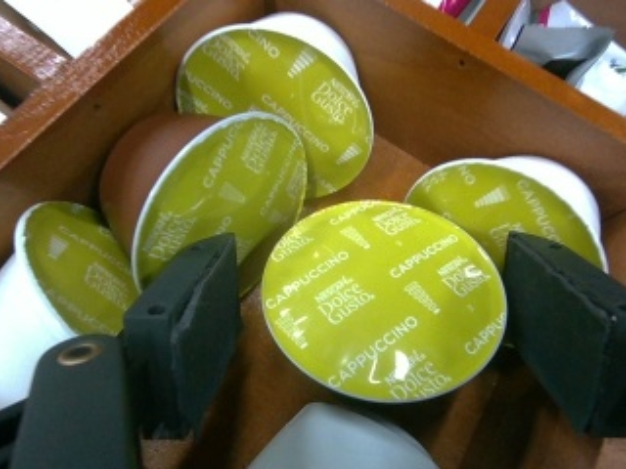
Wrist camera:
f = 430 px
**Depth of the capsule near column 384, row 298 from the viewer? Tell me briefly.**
Its depth is about 0.08 m.

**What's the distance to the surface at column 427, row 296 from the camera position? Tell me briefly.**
It's roughly 0.08 m from the lens.

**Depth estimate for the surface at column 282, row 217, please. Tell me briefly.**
0.11 m, roughly.

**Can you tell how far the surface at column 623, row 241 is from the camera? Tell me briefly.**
0.10 m, roughly.

